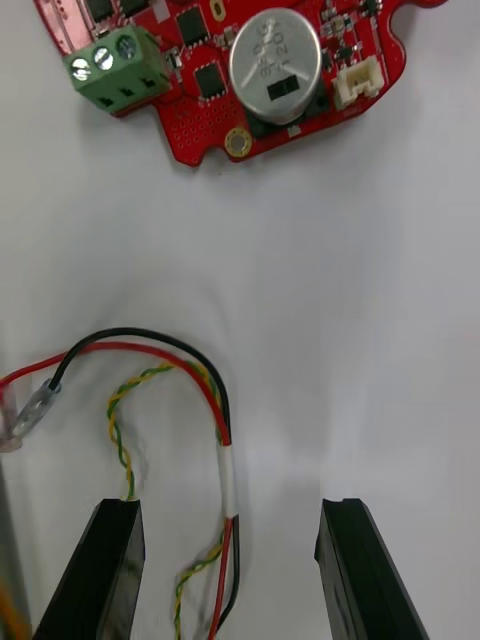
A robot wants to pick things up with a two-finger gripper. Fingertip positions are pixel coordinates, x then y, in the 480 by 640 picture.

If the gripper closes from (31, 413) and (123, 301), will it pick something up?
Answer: No

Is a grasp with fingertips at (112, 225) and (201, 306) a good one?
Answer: No

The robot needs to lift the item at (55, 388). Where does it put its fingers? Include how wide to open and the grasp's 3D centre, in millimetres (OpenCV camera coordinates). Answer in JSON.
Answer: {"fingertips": [[34, 324], [114, 390]], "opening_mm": 27, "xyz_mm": [-42, 10, 107]}

